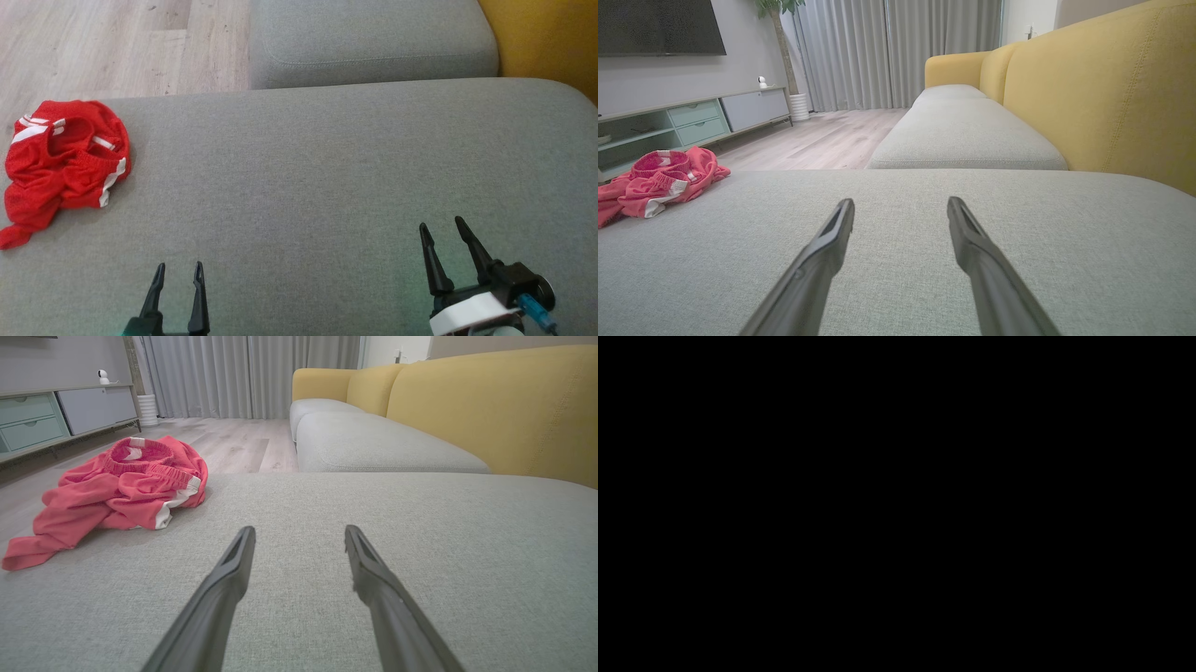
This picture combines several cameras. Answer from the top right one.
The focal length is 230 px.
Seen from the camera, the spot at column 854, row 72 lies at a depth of twelve feet.
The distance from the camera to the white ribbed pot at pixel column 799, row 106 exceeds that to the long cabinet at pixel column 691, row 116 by five feet.
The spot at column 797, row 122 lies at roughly eleven feet from the camera.
